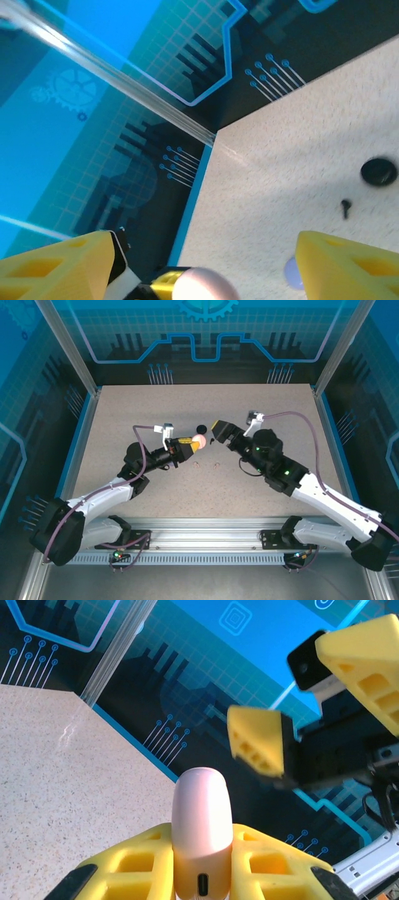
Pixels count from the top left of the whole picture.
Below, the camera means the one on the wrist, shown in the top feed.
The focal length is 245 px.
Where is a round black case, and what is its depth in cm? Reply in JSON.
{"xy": [379, 171], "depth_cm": 36.4}
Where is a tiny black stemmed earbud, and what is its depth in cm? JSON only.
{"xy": [345, 207], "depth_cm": 38.9}
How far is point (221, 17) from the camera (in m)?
0.56
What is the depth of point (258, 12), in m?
0.53
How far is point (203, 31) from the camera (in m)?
0.61
